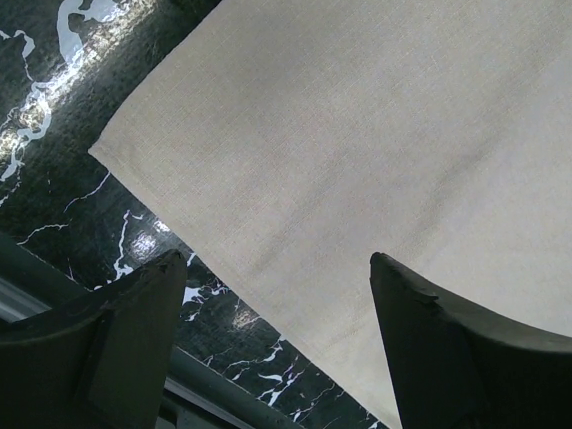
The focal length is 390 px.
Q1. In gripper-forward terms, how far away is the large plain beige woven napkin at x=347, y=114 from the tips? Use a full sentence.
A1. Only counting the approach direction, the large plain beige woven napkin at x=347, y=114 is forward of the fingertip plane by 12.7 centimetres.

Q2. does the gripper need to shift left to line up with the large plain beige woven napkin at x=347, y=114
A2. no

